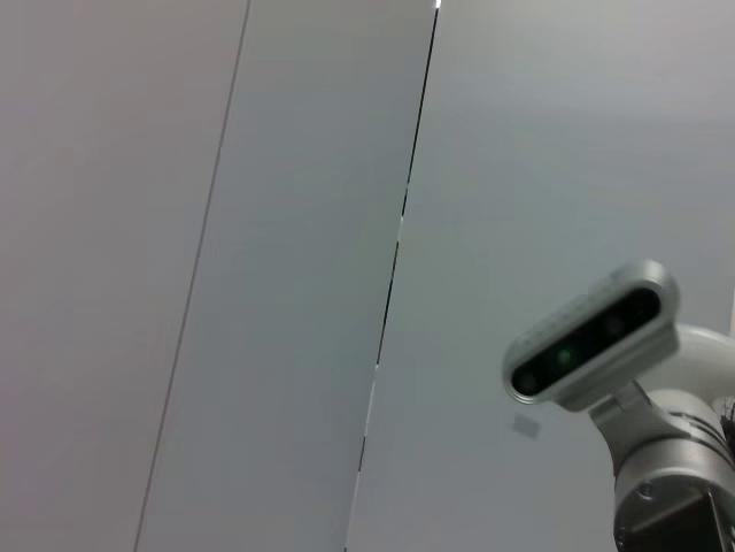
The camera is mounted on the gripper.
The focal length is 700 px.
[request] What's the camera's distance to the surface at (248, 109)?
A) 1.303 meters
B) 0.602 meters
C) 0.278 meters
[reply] B
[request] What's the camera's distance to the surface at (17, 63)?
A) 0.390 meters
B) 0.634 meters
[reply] A
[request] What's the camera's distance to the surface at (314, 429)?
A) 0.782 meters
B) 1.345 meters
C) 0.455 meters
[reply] A
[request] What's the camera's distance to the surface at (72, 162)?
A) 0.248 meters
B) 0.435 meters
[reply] B
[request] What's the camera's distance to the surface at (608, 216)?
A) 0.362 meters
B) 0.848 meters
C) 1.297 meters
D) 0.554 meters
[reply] B
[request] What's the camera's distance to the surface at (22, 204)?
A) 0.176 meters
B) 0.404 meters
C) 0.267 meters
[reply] B
